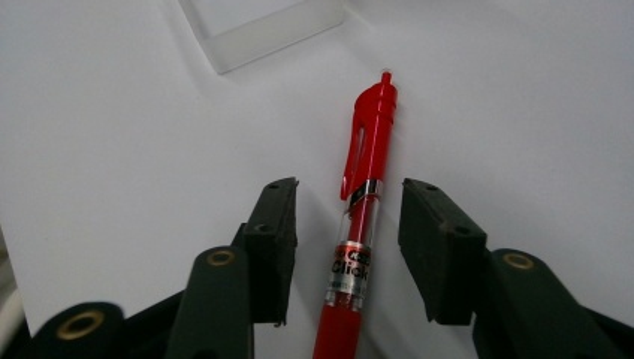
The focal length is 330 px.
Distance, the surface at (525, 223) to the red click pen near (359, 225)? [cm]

~5.6 cm

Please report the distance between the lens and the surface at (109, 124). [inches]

Roughly 5.9 in.

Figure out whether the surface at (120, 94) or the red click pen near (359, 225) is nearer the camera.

The red click pen near (359, 225) is closest.

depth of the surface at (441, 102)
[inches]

The surface at (441, 102) sits about 5.3 in away.

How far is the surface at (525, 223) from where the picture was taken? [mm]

It's 109 mm away.

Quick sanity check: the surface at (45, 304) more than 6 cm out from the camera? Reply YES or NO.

YES

